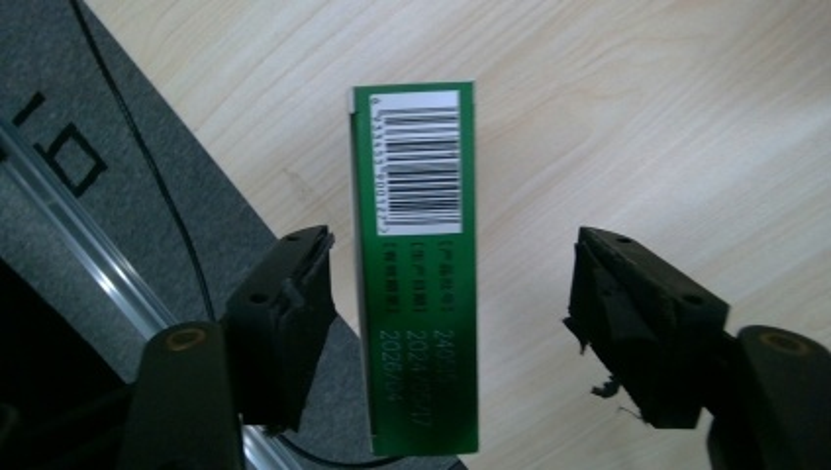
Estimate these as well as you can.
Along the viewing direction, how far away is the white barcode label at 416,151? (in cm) About 9.4 centimeters.
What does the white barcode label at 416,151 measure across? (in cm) About 1.9 centimeters.
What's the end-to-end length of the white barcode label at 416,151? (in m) About 0.031 meters.
